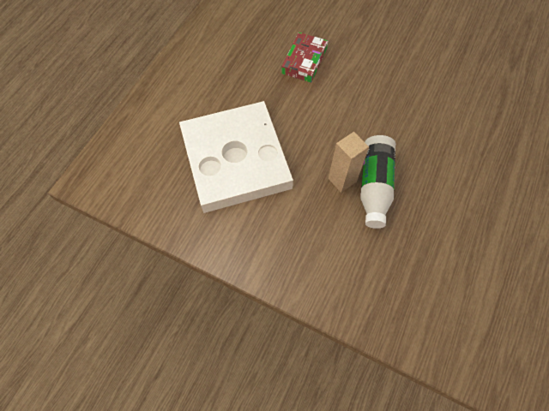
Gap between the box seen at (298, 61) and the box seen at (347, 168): 18.6 cm
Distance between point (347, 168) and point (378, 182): 5.9 cm
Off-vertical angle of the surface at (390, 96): 90°
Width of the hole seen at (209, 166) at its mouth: 3.6 cm
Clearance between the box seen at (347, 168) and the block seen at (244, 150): 6.2 cm
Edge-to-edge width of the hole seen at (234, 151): 4.2 cm
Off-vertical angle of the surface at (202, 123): 90°
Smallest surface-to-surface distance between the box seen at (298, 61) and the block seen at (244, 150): 9.1 cm
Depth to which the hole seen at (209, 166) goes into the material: 1.3 cm
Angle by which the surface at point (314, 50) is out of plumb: 90°
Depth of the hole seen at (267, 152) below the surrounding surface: 0.6 cm
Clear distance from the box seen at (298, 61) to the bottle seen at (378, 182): 16.6 cm
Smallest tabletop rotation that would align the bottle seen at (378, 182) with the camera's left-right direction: 82°
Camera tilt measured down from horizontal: 65°
